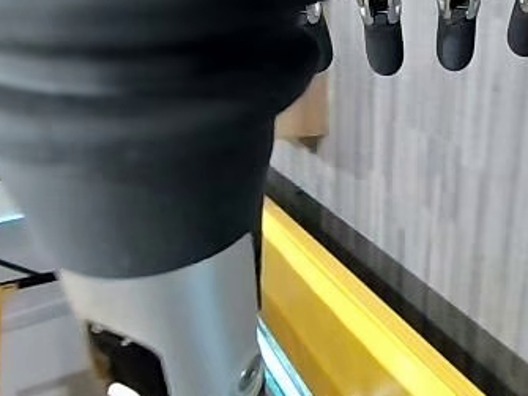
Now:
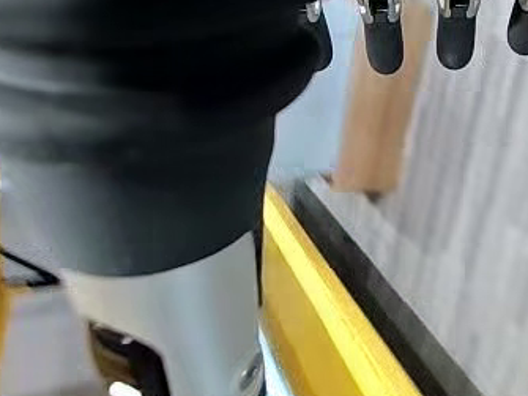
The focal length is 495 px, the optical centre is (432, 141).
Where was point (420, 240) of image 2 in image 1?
[353, 169]
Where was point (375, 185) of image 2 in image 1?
[309, 132]
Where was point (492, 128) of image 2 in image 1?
hidden
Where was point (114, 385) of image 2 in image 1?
on the gripper
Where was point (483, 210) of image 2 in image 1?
[390, 126]
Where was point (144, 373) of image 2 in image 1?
on the gripper
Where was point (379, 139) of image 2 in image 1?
hidden
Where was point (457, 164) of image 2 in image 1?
[366, 93]
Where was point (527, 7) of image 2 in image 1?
on the gripper
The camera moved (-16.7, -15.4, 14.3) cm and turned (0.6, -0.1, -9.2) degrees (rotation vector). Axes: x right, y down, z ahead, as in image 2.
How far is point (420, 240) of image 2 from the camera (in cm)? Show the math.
In image 1: (353, 169)
Lens distortion: small
Corrected for the turn = (353, 169) rotated by (-0.6, 0.1, 9.2) degrees = (350, 161)
Shift in y = 161 − 240 = -79 px
Pixels from centre = 161 − 141 = 20 px
Depth = (focal length × move down − pixels from centre × move ahead) ÷ shift = (495 × (-15.4) − 20 × 14.3) ÷ (-79) = (-7623 − 286) ÷ (-79) = -7909 ÷ (-79) = 100.1 cm
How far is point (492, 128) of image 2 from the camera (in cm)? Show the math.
In image 1: hidden, so can't triangulate
Depth by eye ≈ 83.0 cm
